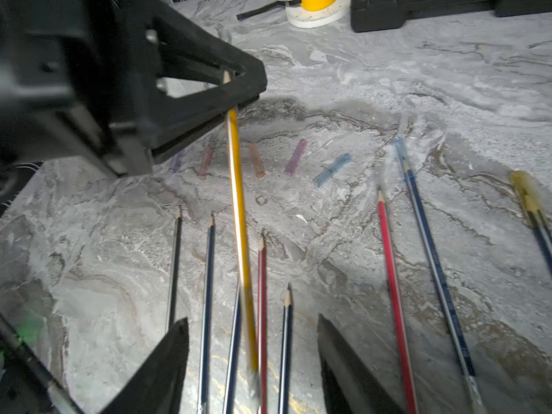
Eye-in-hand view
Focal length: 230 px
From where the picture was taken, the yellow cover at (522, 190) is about 21.4 cm away.
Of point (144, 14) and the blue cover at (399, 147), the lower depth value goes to point (144, 14).
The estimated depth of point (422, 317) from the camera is 19.4 cm.
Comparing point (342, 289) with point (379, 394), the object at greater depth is point (342, 289).
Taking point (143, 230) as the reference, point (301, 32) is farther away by 10.4 cm.
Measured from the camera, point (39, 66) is 6.4 cm away.
